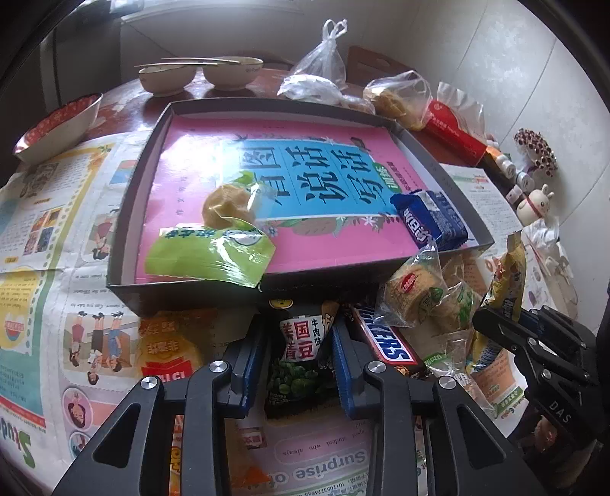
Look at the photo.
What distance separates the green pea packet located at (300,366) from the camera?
approx. 10.3 cm
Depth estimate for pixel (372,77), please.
approx. 87.4 cm
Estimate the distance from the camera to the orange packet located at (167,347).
approx. 9.1 cm
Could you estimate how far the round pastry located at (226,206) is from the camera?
approx. 12.3 cm
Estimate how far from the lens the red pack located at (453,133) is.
approx. 38.5 cm
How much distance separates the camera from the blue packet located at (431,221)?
approx. 17.0 cm
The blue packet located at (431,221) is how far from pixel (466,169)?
approx. 31.3 cm
